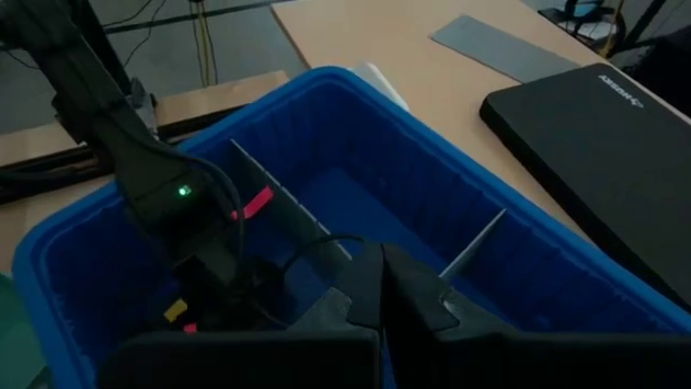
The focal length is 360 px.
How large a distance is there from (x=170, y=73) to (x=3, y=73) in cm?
88.9

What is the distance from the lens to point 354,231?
22.83 inches

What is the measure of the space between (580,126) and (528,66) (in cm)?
27.0

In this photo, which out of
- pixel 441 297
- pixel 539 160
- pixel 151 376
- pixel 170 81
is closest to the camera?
pixel 151 376

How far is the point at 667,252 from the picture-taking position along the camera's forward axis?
1.779 ft

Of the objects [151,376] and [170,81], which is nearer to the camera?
[151,376]

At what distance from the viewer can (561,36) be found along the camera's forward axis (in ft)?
3.25

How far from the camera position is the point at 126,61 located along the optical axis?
2.13m

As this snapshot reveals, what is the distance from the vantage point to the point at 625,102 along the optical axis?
0.76 m

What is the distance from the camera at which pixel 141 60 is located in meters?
2.14

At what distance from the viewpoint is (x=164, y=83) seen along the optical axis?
202.3 centimetres

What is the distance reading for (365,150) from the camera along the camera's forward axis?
0.55 meters

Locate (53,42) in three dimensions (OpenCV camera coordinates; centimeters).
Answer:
(-25.4, -13.2, 30.8)

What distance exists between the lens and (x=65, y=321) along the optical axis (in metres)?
0.33

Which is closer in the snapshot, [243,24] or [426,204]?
[426,204]

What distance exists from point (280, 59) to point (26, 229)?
74.49 inches

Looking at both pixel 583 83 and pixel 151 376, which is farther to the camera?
pixel 583 83

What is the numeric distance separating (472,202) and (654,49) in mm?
1686

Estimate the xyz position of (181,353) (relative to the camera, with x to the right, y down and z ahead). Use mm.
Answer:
(-16, 16, 35)

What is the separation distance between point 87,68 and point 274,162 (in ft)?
0.87

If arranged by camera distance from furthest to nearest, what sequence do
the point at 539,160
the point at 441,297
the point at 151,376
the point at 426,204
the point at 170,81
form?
the point at 170,81 > the point at 539,160 > the point at 426,204 > the point at 441,297 > the point at 151,376

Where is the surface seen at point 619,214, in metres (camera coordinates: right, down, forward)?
(0.456, 0.033, 0.583)
